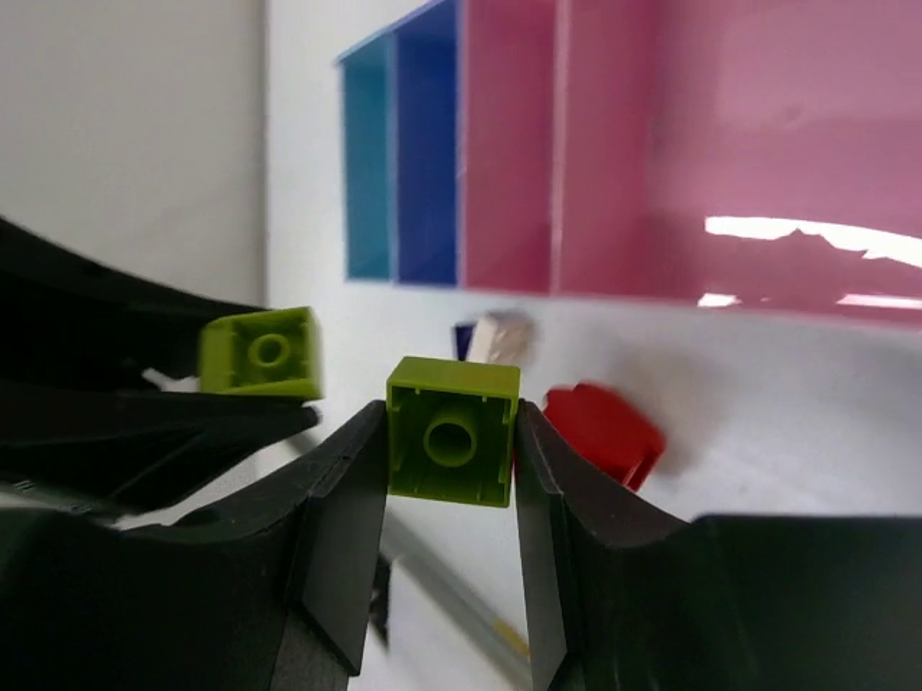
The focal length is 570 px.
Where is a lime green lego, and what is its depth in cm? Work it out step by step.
Location: (453, 409)
Opposite edges: (443, 500), (455, 362)
Size in the image = √((455 − 443)² + (500 − 362)²) = 139 px
Real size ≈ 3.5 cm
Depth = focal length × real size ÷ size in the image = 570 × 3.5 ÷ 139 = 14.4 cm
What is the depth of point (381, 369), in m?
0.543
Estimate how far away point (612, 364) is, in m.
0.331
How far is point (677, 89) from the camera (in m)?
0.278
